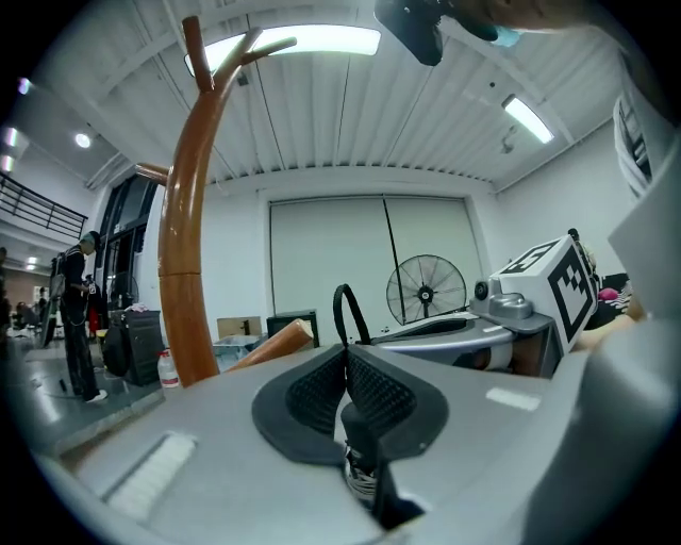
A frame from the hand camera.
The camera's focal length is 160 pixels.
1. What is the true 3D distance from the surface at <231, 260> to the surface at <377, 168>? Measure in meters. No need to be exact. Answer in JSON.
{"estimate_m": 2.3}
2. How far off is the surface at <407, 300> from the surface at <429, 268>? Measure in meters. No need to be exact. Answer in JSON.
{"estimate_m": 0.4}
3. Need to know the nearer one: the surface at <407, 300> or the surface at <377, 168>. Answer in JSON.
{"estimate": "surface at <407, 300>"}
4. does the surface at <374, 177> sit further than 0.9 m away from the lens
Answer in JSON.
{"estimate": true}
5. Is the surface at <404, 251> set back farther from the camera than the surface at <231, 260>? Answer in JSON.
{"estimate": true}
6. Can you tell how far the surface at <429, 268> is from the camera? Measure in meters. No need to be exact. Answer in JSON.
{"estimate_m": 1.4}
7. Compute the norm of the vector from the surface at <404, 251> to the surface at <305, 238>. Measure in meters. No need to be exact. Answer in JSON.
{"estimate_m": 1.4}
